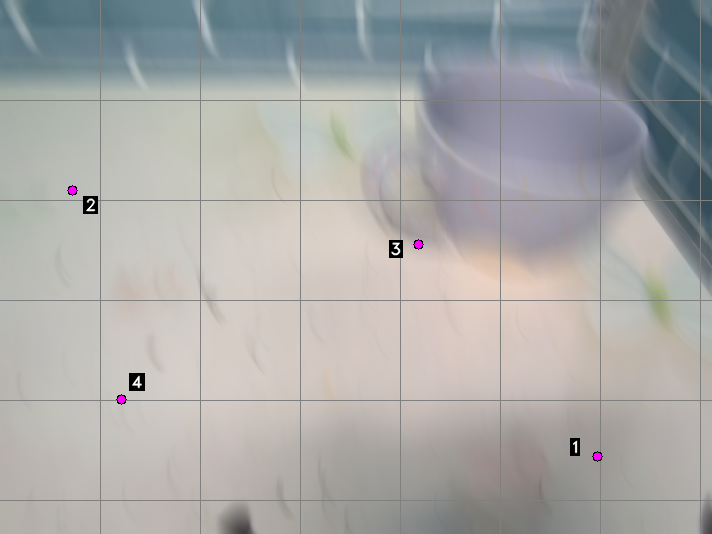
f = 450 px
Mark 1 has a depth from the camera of 174 millimeters.
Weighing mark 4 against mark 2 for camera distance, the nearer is mark 4.
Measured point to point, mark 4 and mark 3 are 155 millimeters apart.
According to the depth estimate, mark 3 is 266 millimeters from the camera.
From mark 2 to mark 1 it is 322 millimeters.
